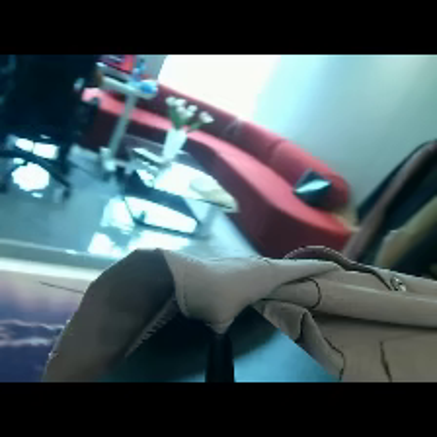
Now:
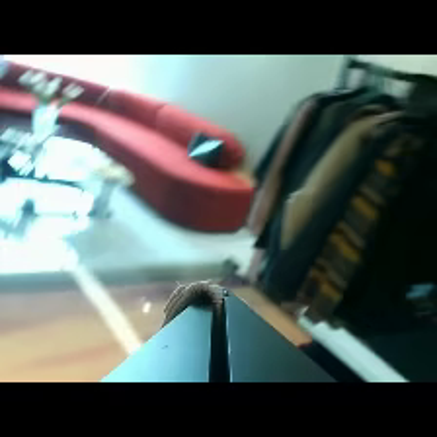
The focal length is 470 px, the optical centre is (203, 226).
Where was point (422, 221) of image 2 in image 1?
out of view
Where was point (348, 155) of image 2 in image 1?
out of view
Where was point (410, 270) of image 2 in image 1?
out of view
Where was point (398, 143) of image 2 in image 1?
out of view
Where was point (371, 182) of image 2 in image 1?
out of view
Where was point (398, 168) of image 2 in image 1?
out of view
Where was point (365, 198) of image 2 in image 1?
out of view
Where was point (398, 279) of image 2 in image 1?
out of view
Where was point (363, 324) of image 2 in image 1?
out of view
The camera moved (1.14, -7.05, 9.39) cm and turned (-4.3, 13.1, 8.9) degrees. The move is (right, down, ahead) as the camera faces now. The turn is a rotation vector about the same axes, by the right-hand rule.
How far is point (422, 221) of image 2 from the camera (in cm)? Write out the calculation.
Same point in image 1: out of view, so can't triangulate
Depth ~ 111.3 cm
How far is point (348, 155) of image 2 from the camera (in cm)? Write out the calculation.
Same point in image 1: out of view, so can't triangulate
Depth ~ 114.8 cm
